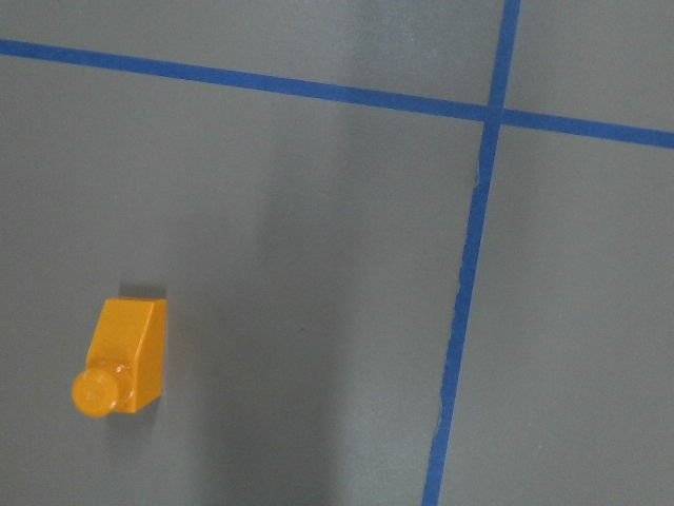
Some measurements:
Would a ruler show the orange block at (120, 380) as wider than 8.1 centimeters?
no
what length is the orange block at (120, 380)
6.7 centimeters
